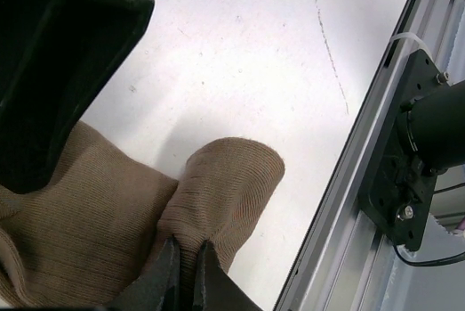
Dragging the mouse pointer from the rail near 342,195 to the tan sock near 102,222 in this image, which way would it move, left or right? left
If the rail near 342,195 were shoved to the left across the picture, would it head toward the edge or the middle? the middle
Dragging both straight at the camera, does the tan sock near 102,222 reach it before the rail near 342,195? yes
